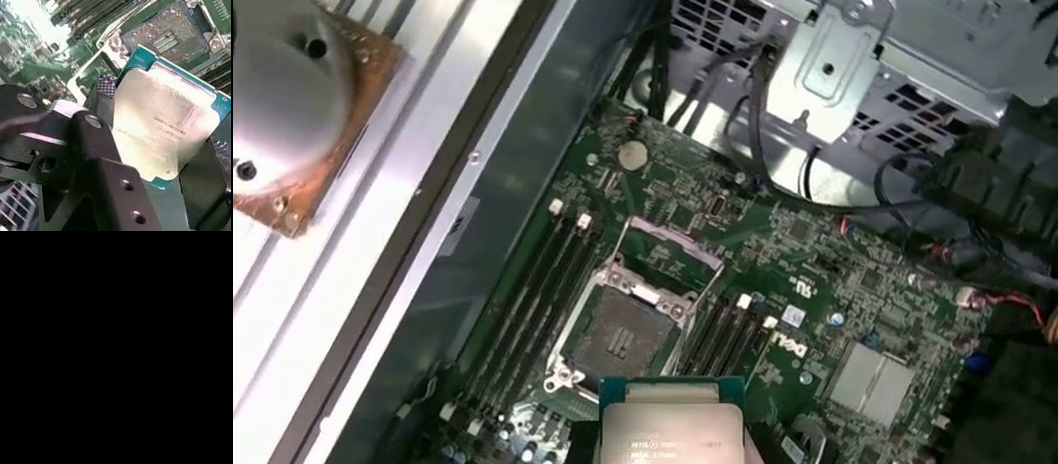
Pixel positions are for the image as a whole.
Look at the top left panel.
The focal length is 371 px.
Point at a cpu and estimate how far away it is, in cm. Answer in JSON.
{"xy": [160, 124], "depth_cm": 14.6}
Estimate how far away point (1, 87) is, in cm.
10.5
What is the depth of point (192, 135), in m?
0.147
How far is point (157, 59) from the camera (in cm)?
13.9
